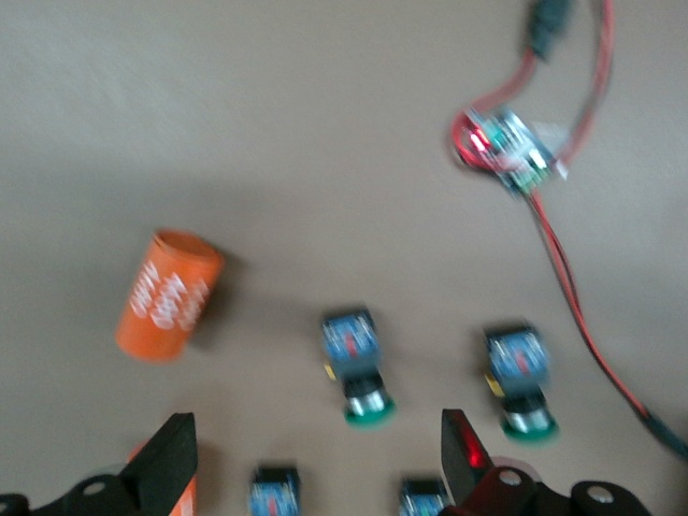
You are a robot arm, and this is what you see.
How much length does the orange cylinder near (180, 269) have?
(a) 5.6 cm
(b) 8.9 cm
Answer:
b
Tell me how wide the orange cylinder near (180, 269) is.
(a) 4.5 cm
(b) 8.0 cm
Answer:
a
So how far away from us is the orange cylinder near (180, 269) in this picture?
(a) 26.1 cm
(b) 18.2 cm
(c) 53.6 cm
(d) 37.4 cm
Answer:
a
